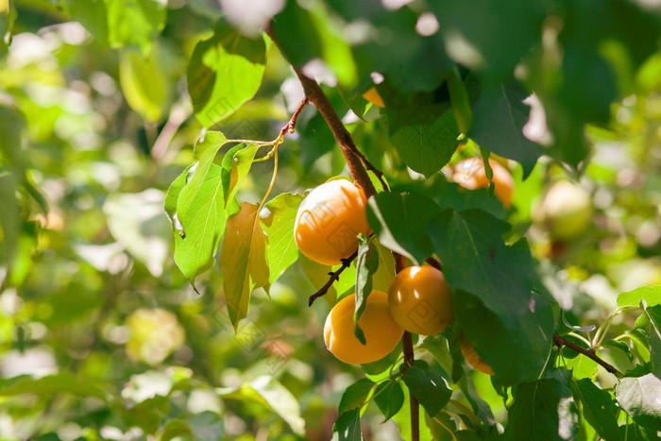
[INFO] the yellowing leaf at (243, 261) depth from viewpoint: 54.8 cm
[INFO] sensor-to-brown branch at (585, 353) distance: 53.1 cm
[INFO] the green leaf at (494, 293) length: 8.6 cm
